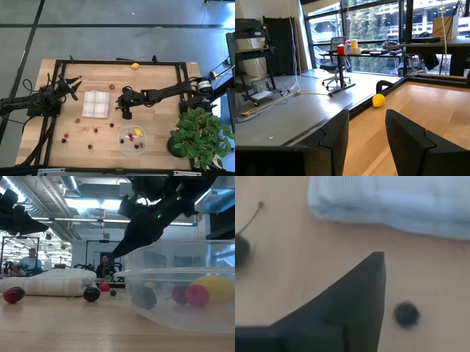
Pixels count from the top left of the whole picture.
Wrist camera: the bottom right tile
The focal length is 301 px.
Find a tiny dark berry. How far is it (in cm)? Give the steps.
Pixel: (406, 314)
Edges: (406, 301), (406, 328)
Apparent span = 328 − 301 = 27 px
True span ≈ 1.6 cm
Depth = focal length × true span / apparent span = 301 × 1.6 / 27 = 17.8 cm
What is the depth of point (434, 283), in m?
0.195
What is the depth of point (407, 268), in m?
0.198
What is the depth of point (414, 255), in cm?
20.3
